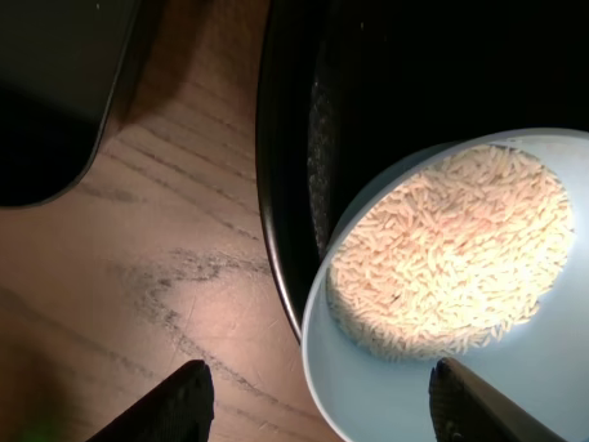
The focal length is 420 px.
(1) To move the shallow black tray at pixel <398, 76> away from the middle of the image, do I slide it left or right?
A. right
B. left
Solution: A
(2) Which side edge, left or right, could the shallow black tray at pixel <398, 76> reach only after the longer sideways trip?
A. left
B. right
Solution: A
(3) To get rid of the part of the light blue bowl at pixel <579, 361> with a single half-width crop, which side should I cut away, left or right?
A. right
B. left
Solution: A
